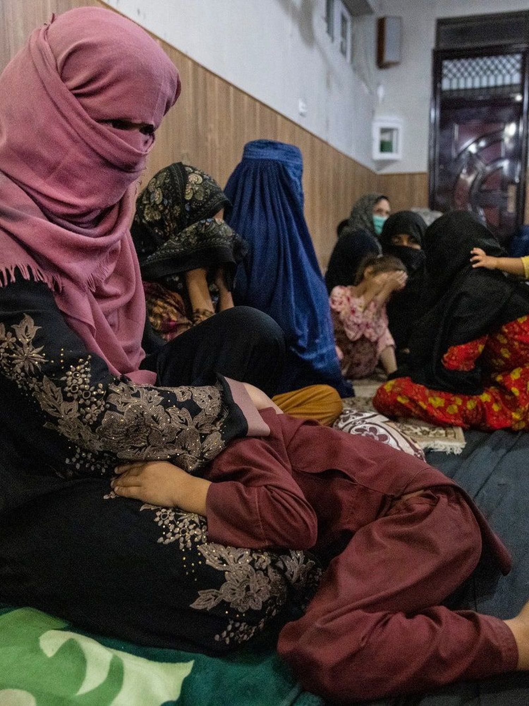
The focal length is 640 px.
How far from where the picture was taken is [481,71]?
19.7 ft

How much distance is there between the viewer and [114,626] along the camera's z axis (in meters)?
0.95

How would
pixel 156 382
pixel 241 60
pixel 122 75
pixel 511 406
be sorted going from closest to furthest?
pixel 122 75 < pixel 156 382 < pixel 511 406 < pixel 241 60

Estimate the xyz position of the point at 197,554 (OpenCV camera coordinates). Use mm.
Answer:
(-95, 287, 912)

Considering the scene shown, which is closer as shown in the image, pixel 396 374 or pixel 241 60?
pixel 396 374

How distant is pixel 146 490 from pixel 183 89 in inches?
71.3

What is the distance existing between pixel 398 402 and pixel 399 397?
0.02 metres

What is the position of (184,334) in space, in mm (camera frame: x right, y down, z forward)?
(-163, -38, 1312)

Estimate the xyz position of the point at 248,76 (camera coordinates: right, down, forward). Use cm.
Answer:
(-8, -129, 300)

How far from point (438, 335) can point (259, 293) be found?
61 centimetres

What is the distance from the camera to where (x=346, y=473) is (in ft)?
3.45

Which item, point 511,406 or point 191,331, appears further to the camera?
point 511,406

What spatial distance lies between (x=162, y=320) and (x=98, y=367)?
0.72 m

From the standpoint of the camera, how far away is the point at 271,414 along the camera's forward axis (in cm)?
113

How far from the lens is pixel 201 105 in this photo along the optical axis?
8.23 ft

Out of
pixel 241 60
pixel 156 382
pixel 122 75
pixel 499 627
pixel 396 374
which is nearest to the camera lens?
pixel 499 627

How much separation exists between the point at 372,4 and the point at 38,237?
18.0 feet

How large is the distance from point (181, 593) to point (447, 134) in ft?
19.9

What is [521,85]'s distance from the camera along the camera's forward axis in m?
5.92

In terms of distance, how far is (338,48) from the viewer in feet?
15.6

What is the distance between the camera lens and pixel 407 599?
911 millimetres

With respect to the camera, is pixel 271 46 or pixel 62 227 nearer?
pixel 62 227

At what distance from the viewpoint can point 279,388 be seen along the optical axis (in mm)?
1923
